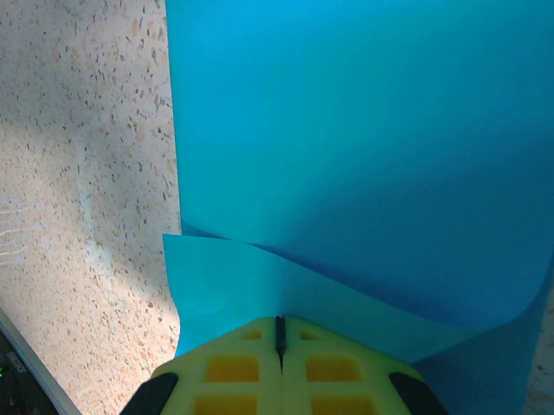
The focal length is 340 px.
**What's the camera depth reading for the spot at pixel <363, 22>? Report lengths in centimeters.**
6.5 cm or so.

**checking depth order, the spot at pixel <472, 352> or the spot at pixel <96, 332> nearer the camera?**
The spot at pixel <472, 352> is nearer.

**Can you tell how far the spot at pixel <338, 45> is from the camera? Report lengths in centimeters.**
Approximately 6.9 cm.

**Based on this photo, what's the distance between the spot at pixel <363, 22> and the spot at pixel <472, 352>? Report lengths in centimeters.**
Roughly 6.7 cm.

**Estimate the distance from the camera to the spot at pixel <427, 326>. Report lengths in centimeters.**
It's about 6.9 cm away.

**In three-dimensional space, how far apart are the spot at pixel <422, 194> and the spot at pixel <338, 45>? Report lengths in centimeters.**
3.5 cm

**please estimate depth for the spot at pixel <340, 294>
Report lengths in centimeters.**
It's roughly 8.1 cm from the lens.

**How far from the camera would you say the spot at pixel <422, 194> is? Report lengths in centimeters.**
About 6.5 cm from the camera.

